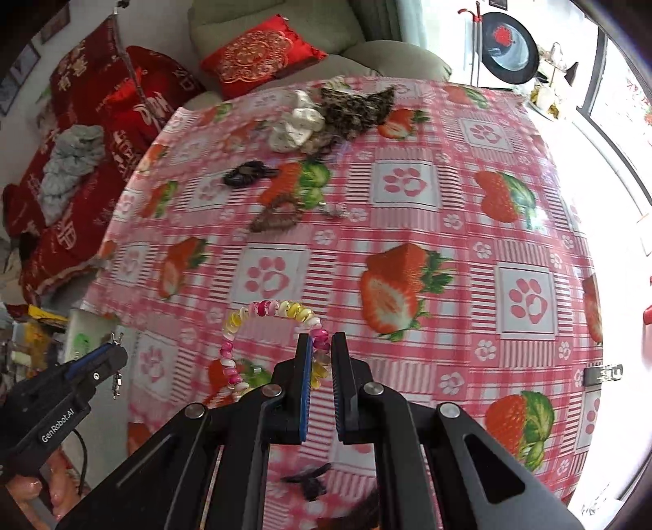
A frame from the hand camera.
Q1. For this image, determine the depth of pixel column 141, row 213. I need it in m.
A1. Roughly 0.357 m

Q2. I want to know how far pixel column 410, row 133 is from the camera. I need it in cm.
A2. Roughly 27.8 cm

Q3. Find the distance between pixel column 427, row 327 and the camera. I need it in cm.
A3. Roughly 18.9 cm

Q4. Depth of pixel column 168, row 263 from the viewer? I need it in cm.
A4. Roughly 28.6 cm

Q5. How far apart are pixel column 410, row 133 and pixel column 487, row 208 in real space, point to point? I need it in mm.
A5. Roughly 146 mm

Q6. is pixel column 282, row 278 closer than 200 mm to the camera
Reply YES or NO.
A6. NO

